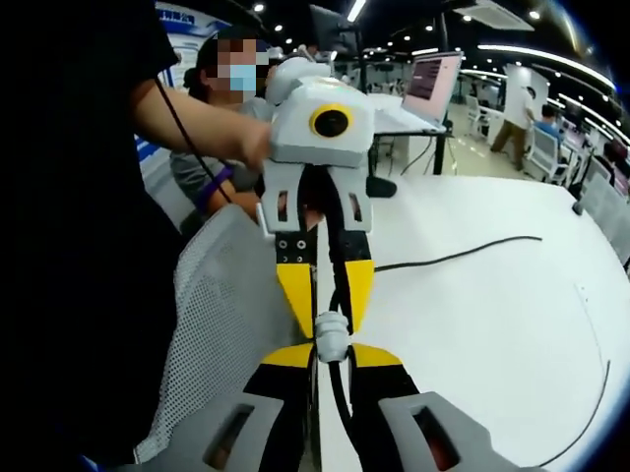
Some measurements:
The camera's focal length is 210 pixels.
Operator: Is the distance from the camera to the laptop at pixel [433, 83] greater than the distance to the surface at [220, 350]?
a: Yes
b: No
Robot: a
Operator: Straight-line distance, the surface at [220, 350] to the laptop at pixel [433, 83]?
a: 20.7 cm
b: 31.9 cm
c: 76.1 cm
d: 49.3 cm
Robot: c
Operator: how far between the surface at [181, 271] and the surface at [308, 350]
a: 57.9 cm
b: 31.4 cm
c: 17.0 cm
Robot: c
Operator: Length of the straight line joining the surface at [338, 265] and the surface at [481, 277]?
a: 17.2 cm
b: 9.9 cm
c: 5.6 cm
d: 30.1 cm
Robot: d
